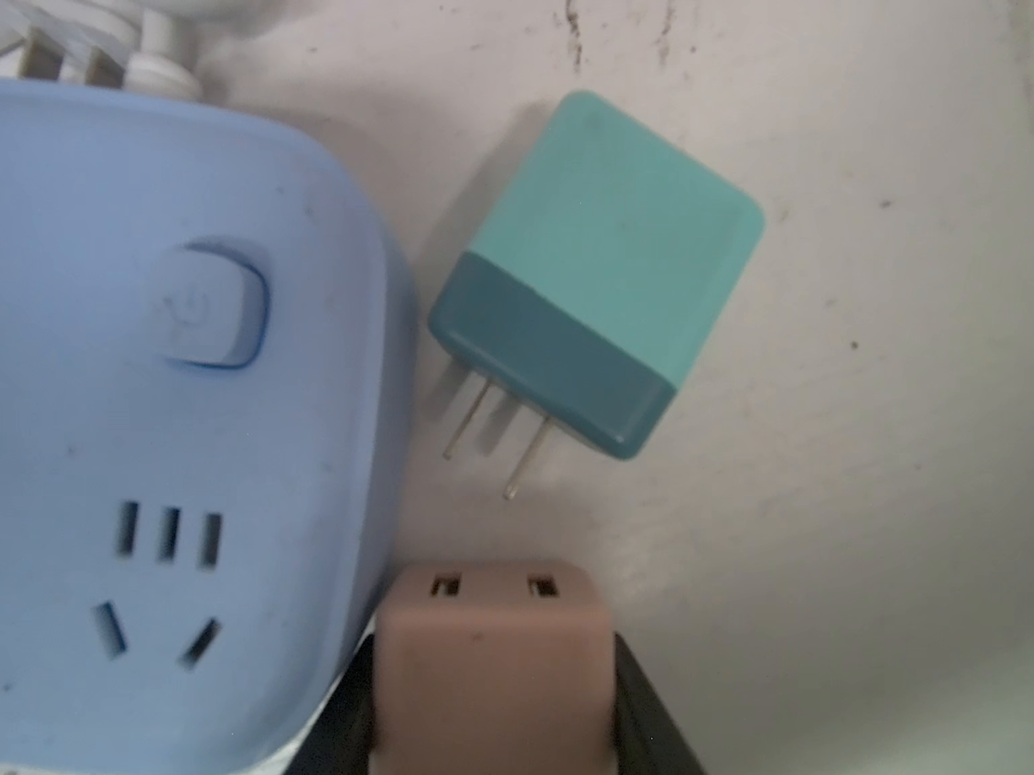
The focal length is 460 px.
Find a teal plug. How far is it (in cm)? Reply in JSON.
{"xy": [605, 267], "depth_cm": 7.4}
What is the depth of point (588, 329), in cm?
7.4
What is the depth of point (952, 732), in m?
0.096
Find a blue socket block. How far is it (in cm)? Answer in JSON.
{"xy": [94, 419], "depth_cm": 6.9}
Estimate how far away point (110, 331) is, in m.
0.069
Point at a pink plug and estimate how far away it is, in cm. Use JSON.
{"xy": [490, 707], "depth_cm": 7.2}
